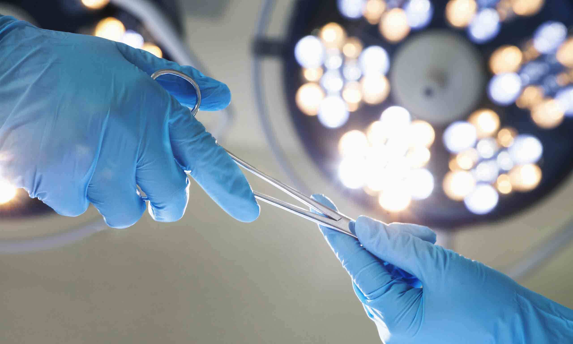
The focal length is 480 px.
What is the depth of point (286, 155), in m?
0.372
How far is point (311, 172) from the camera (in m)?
0.370
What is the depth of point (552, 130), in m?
0.349
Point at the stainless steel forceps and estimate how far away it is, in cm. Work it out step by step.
Position in the image: (309, 202)
Endpoints: (155, 73), (356, 236)
Span in the image = sqrt((356 - 155)^2 + (236 - 73)^2) = 259 px
Physical span ≈ 13.5 cm
Distance from the camera = focal length * physical span / span in the image = 480 * 13.5 / 259 = 25.0 cm
